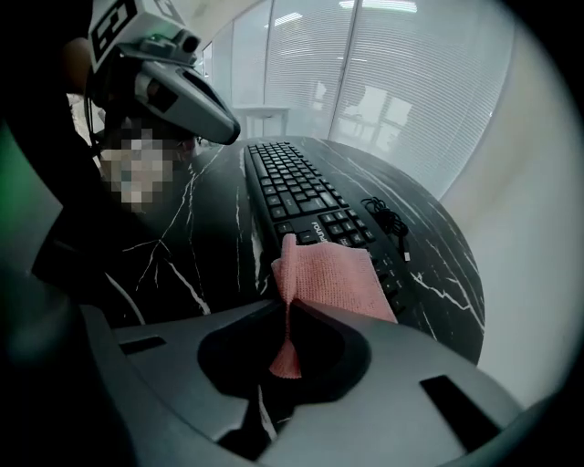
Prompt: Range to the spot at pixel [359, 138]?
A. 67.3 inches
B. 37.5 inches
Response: B.

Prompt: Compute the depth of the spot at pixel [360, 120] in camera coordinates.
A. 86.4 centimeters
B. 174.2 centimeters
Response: A.

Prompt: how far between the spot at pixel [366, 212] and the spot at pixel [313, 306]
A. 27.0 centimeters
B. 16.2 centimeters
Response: B.

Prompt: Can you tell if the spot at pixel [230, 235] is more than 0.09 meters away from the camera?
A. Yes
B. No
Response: A.

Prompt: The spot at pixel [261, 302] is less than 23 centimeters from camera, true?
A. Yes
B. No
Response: A.

